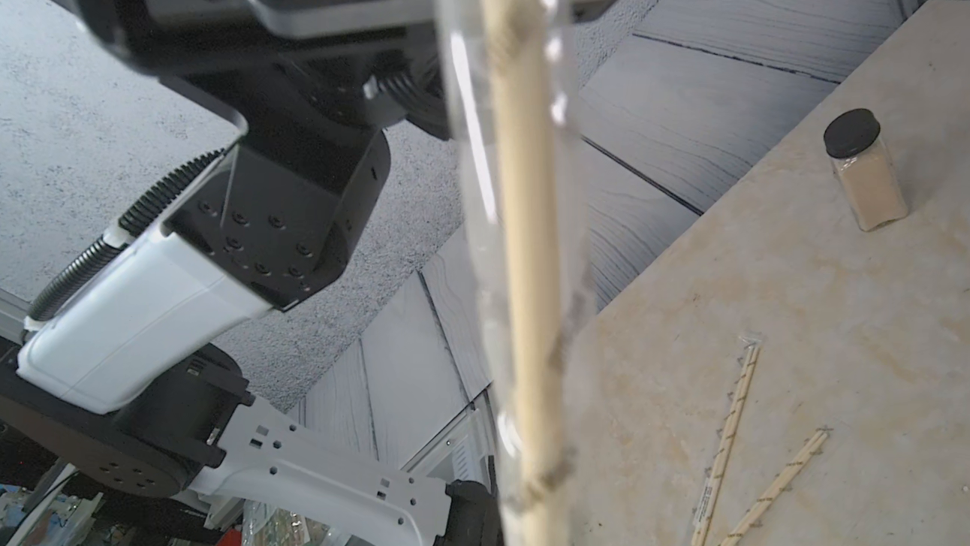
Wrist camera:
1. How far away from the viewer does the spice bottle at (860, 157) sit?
The spice bottle at (860, 157) has a depth from the camera of 43.7 cm.
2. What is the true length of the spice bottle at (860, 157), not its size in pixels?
The maximum extent of the spice bottle at (860, 157) is roughly 10.6 cm.
